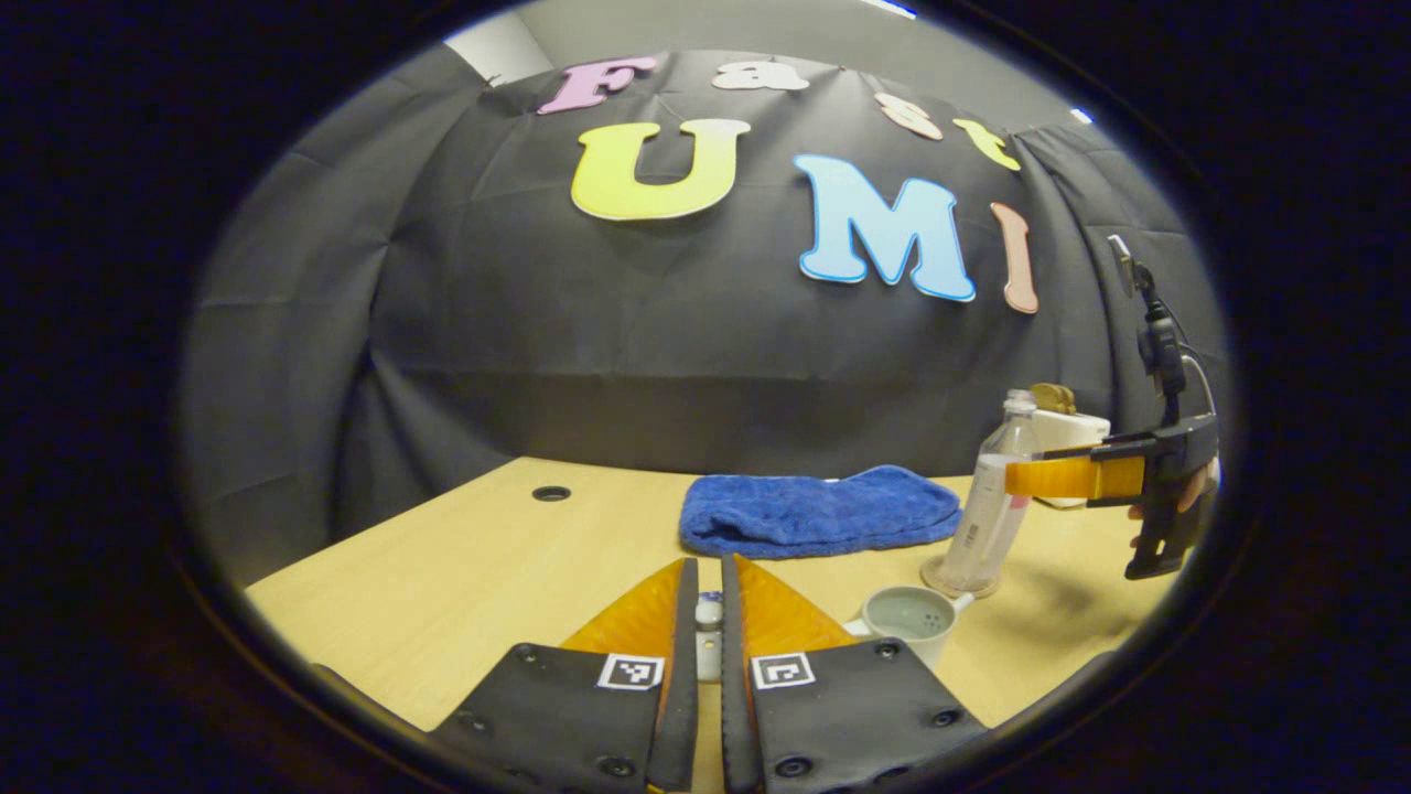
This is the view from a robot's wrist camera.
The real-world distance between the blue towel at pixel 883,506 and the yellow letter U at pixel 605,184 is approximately 76 centimetres.
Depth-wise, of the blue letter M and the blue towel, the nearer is the blue towel.
